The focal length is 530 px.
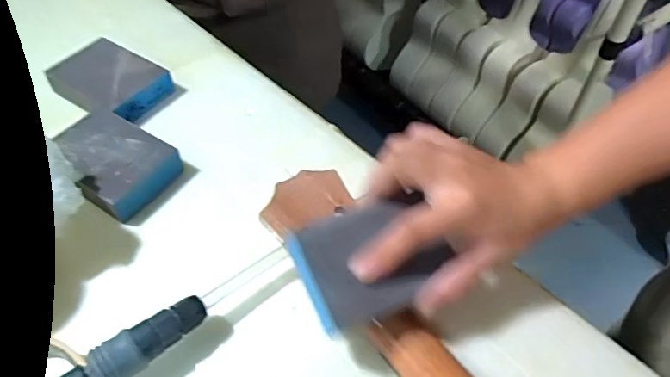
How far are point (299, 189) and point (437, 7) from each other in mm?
1037

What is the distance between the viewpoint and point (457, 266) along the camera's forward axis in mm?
337

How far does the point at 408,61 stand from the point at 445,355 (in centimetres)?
109.6

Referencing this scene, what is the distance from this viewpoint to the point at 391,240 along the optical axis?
322 millimetres

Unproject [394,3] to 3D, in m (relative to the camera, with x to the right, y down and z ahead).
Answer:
(0.154, -0.477, 1.355)

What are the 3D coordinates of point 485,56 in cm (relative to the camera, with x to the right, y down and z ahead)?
(33.0, -29.0, 115.6)

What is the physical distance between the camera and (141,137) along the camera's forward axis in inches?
17.43

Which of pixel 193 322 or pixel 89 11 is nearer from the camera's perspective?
pixel 193 322

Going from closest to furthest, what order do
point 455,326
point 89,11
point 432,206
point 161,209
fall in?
point 432,206
point 455,326
point 161,209
point 89,11

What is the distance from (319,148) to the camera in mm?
473

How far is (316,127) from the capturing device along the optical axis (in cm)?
48.7

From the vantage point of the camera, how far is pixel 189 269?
0.401m

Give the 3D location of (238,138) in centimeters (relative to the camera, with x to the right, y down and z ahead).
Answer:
(-8.7, -4.6, 47.8)

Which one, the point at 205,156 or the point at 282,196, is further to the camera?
the point at 205,156

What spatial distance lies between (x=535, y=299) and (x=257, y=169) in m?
0.246

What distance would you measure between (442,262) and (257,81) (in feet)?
0.941

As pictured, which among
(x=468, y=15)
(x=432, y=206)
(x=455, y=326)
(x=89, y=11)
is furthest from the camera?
(x=468, y=15)

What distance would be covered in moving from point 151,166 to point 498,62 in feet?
2.976

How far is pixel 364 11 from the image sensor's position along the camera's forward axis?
1380 millimetres

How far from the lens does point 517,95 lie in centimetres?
112.1

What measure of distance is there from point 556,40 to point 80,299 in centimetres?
127.7

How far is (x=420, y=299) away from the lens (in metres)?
0.334
